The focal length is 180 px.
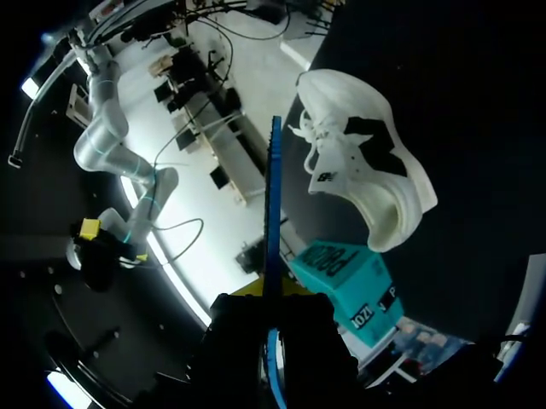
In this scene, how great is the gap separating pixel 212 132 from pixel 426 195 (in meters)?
3.48

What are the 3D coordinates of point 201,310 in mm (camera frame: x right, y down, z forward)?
(-1254, 1778, 2616)

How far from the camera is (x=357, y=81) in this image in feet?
0.59

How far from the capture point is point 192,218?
3.03 metres

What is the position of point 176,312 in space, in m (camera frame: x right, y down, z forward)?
(-1.749, 1.858, 2.508)

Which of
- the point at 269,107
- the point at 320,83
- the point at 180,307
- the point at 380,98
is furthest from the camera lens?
the point at 180,307

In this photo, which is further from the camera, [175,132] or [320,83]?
[175,132]

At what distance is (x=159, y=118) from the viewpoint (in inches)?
119.32

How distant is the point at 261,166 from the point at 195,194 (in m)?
1.34

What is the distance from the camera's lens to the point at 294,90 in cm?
135.3

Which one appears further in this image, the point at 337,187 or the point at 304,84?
the point at 304,84

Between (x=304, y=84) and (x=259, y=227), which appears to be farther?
(x=259, y=227)

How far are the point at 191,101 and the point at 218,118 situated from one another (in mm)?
831

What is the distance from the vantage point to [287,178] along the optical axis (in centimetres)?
67.3

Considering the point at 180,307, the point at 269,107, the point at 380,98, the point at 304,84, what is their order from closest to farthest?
the point at 380,98
the point at 304,84
the point at 269,107
the point at 180,307

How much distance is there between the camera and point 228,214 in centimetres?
313.1

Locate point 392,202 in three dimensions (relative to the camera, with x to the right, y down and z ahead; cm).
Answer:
(16.5, -0.9, 21.0)

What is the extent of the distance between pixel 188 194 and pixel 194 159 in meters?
0.68

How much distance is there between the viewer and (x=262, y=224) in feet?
10.52

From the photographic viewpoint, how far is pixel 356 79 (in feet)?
0.59

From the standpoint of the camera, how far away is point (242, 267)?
9.179ft

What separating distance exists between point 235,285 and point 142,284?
1.80 metres

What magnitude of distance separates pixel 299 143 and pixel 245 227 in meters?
2.81
